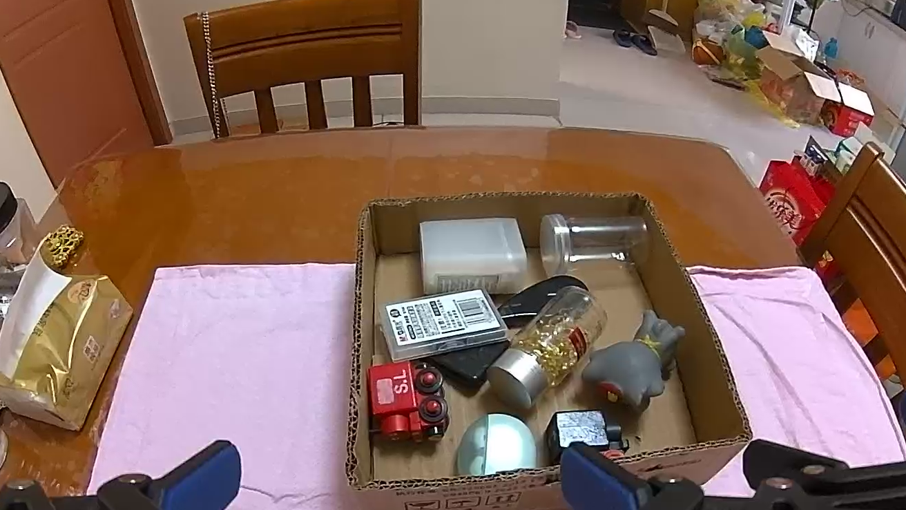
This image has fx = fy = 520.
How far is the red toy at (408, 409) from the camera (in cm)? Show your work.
Real size ~ 5.1 cm
Edge pixels: (406, 360), (410, 438)
Size in pixels = sqrt((410 - 406)**2 + (438 - 360)**2) = 78 px
Distance from the camera = focal length * real size / size in pixels = 520 * 5.1 / 78 = 34.0 cm
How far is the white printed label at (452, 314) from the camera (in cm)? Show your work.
Real size ~ 7.7 cm
Edge pixels: (390, 326), (491, 308)
Size in pixels = sqrt((491 - 390)**2 + (326 - 308)**2) = 103 px
Distance from the camera = focal length * real size / size in pixels = 520 * 7.7 / 103 = 38.9 cm
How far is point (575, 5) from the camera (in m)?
3.127
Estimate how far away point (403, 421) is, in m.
0.328
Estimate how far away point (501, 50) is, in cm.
189.5
